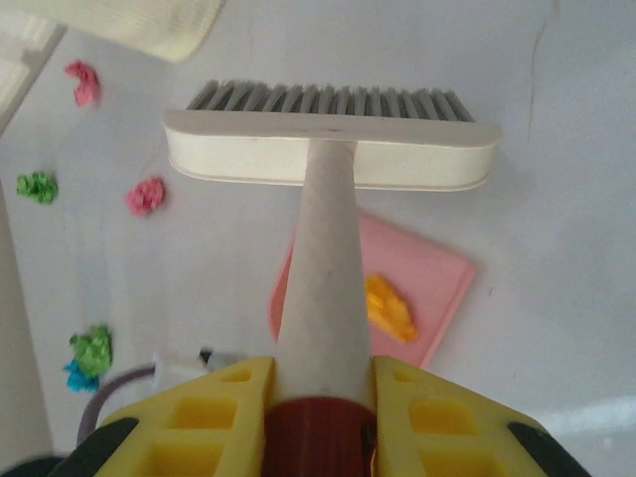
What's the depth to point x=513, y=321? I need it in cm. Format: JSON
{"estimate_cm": 25.4}
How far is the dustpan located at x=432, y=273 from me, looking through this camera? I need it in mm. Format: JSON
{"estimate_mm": 282}
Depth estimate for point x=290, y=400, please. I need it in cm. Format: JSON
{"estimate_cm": 7.5}
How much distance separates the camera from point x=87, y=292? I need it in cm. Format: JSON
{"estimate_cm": 55.9}
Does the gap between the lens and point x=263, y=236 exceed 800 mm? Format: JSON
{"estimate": false}
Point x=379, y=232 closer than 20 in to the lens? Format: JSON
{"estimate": true}
